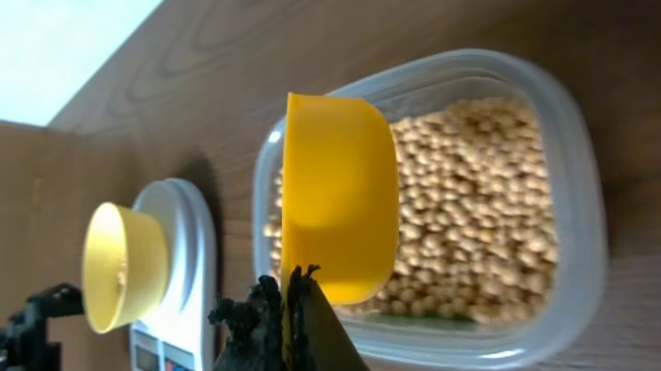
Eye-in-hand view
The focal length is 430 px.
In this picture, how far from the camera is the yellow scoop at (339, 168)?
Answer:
11.1 cm
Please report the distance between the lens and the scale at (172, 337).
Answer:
41.0 cm
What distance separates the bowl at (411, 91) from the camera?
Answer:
18.6 cm
